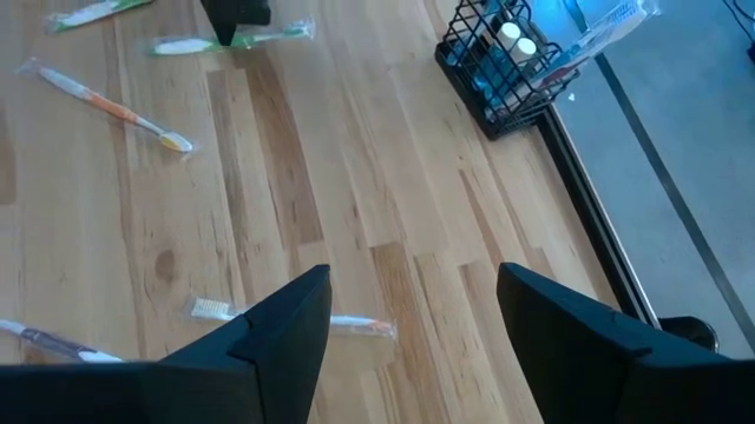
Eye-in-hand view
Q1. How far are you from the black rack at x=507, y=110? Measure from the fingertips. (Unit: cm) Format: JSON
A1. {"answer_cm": 40.2}

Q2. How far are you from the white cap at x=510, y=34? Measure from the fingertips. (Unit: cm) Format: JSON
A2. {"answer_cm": 41.4}

